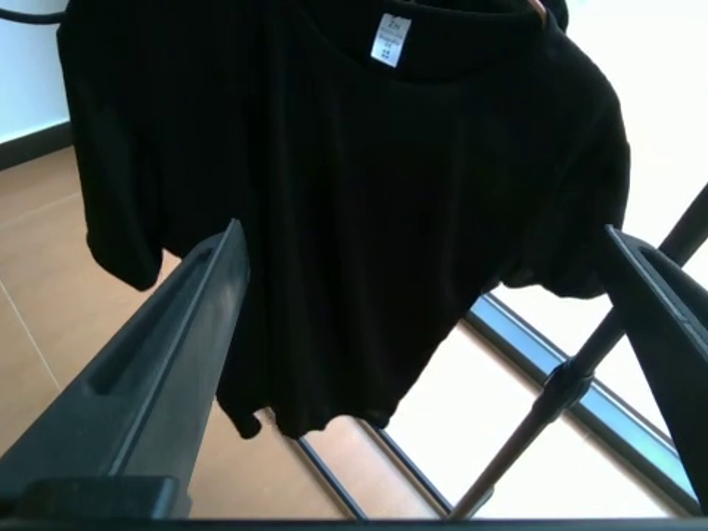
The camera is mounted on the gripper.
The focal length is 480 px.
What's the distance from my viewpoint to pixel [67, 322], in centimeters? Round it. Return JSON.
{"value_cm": 129}
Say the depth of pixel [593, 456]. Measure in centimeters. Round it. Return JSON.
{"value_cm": 116}
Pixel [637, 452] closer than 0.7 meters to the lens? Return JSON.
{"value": false}
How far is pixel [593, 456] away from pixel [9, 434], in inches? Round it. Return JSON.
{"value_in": 54}
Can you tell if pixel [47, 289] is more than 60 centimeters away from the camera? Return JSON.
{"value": true}
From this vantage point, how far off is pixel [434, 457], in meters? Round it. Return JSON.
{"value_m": 1.13}
